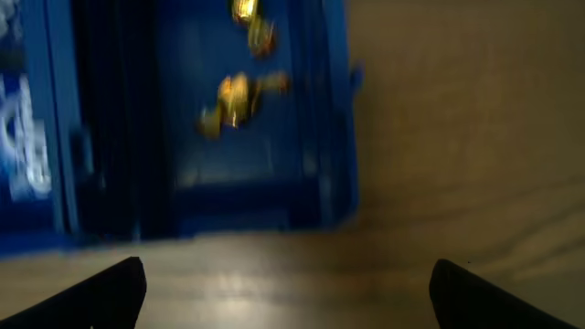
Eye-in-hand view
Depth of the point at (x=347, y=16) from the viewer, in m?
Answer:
0.196m
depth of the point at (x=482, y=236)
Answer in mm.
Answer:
209mm
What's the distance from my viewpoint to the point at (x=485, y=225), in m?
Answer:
0.209m
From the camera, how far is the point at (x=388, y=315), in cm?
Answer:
19.9cm
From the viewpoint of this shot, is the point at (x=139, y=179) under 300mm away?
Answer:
Yes
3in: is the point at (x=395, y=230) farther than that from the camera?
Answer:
Yes
